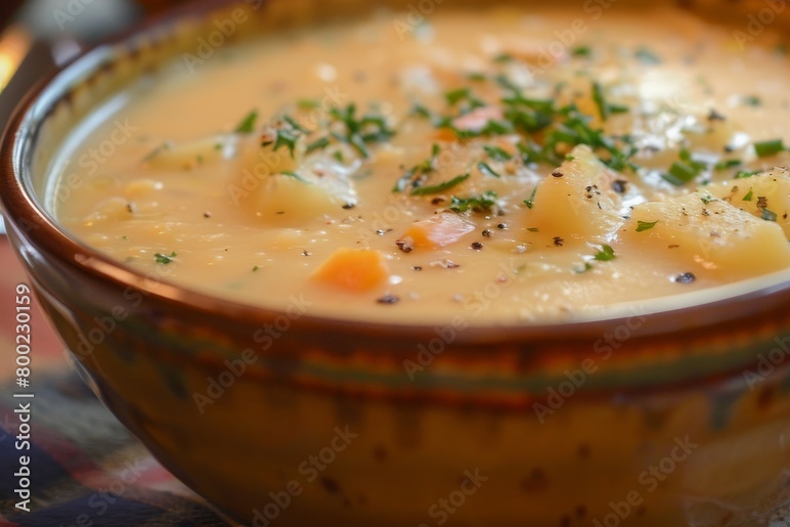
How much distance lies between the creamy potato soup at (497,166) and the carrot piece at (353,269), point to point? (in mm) roughly 42 millimeters
